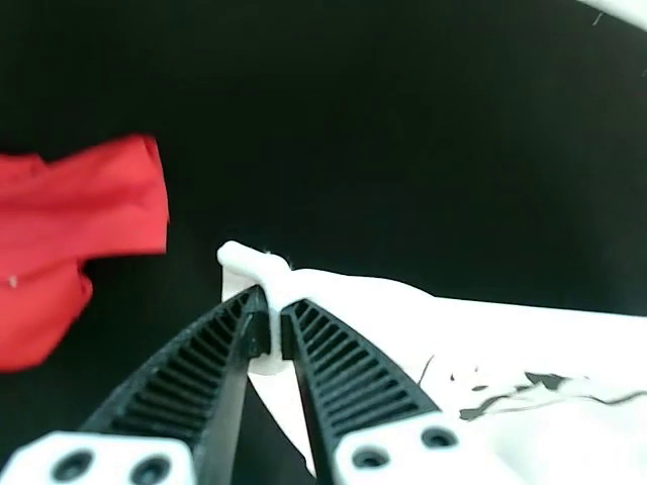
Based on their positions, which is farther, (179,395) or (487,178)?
(487,178)

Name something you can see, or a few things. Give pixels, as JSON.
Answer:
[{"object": "red shirt", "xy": [71, 244]}]

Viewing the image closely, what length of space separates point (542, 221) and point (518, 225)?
16mm

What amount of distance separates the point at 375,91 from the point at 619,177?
17.2 cm

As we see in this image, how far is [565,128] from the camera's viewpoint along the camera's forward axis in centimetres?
32.6

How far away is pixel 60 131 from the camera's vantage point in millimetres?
280

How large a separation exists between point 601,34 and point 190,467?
1.270 feet

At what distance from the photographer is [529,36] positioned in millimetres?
342

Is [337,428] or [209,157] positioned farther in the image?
[209,157]

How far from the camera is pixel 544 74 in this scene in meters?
0.34

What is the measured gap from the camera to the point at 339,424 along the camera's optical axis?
0.08 m

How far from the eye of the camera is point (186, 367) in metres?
0.10

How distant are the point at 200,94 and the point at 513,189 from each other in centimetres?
22.5

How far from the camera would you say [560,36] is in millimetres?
338

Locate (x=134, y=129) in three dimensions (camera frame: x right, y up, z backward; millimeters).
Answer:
(-118, 72, -289)

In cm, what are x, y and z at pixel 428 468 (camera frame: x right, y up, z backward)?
(1.6, -3.5, -7.1)

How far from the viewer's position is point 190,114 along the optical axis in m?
0.29
